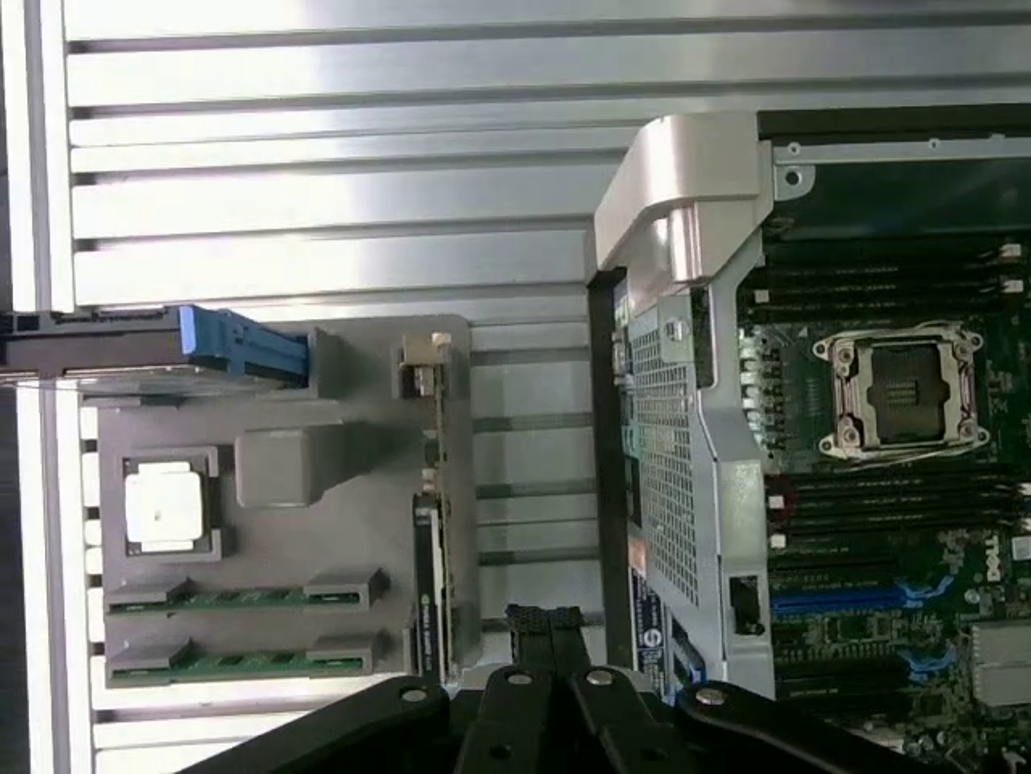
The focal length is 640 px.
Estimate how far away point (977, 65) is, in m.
0.39
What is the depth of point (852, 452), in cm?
36.5
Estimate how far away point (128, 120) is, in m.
0.38
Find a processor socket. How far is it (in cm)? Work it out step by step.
Pixel: (904, 382)
Opposite edges: (834, 397), (973, 387)
Span in pixels = √((973 - 834)² + (397 - 387)²) = 139 px
Physical span ≈ 8.2 cm
Distance from the camera = focal length × physical span / span in pixels = 640 × 8.2 / 139 = 37.8 cm
